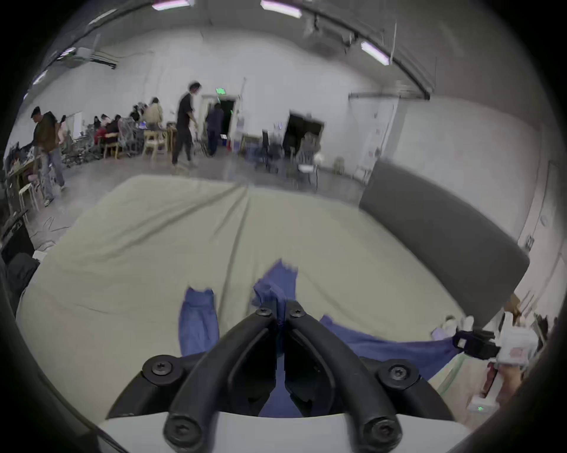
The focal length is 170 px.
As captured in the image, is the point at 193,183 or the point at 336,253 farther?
the point at 193,183

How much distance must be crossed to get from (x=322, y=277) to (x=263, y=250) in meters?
0.239

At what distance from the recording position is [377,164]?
133.1 cm

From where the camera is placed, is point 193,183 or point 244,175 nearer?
point 193,183

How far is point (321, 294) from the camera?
0.504 metres

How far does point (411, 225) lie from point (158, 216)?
152.5 centimetres

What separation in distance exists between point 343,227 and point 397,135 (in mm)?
7902

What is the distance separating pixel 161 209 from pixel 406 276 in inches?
49.53

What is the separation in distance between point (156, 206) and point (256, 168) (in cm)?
382.0

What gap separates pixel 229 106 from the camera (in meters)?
5.052

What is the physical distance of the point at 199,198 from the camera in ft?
2.726

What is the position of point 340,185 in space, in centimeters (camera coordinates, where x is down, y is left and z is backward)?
(-139.2, -187.9, -523.5)

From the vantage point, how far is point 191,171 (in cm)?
285.2

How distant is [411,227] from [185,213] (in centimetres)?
140.9

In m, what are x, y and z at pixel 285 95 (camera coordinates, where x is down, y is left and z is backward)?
(-5.152, -0.080, -5.270)

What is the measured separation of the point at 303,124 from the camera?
6077 millimetres

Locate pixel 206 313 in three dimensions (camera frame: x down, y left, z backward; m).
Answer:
(0.207, 0.186, -0.344)

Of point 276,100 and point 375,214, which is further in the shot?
point 276,100

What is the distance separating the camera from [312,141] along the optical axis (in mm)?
3546

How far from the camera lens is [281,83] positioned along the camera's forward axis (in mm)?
4929

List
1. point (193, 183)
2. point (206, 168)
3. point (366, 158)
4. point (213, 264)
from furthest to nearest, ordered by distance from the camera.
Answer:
1. point (366, 158)
2. point (206, 168)
3. point (193, 183)
4. point (213, 264)

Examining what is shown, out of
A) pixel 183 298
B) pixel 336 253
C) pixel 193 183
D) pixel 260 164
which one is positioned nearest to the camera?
pixel 183 298

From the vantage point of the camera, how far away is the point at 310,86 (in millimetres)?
5174
